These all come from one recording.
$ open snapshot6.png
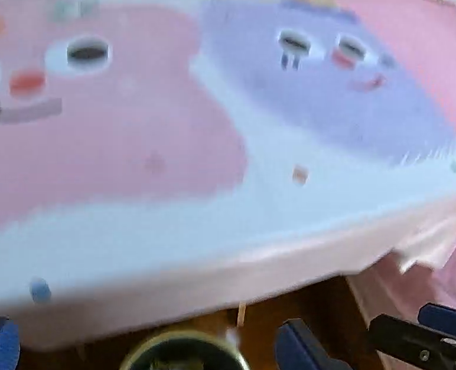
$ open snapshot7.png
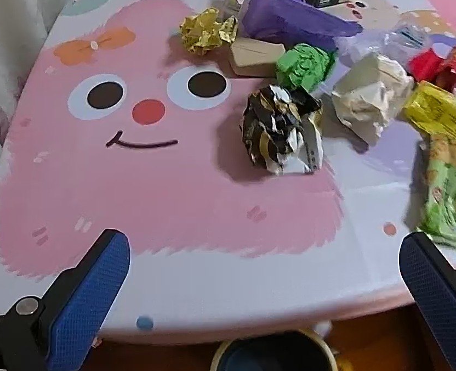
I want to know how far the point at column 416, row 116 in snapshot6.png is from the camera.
Roughly 43.7 centimeters from the viewpoint.
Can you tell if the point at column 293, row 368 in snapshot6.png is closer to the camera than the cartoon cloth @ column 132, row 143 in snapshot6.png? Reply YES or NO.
YES.
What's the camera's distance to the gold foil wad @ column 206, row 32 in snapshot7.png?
I'd estimate 33.6 centimeters.
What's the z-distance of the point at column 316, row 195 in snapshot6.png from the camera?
Approximately 30.9 centimeters.
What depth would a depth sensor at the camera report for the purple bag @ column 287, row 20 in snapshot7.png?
34.5 centimeters or so.
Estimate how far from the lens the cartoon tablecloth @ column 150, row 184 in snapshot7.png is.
28.8 centimeters.
